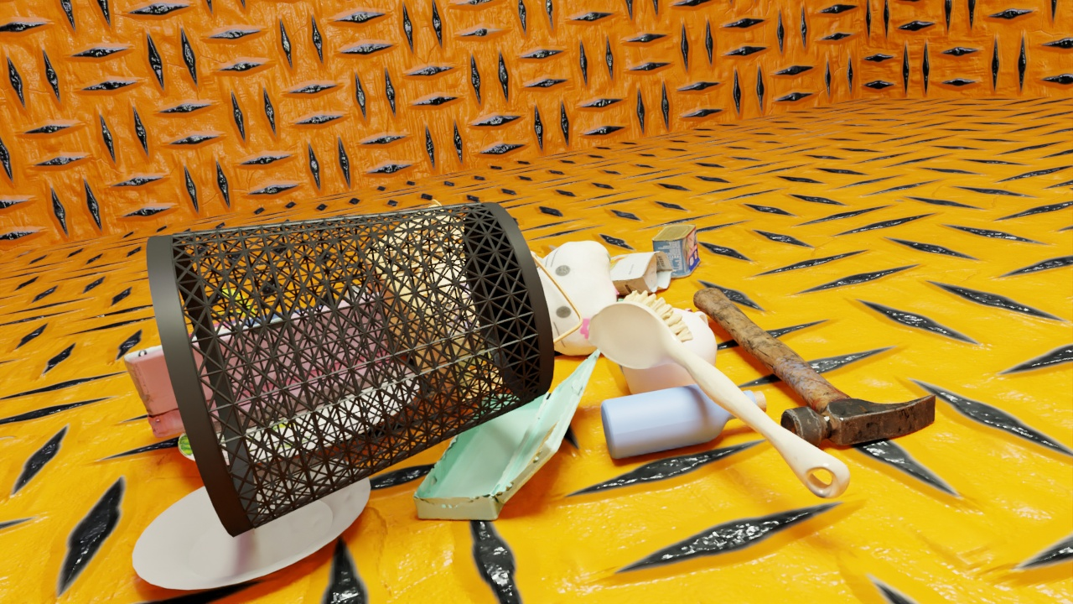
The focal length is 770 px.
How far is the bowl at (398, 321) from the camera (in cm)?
93.4
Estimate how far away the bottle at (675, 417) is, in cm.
62.2
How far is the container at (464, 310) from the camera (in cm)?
78.4
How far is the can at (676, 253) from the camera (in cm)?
111.1
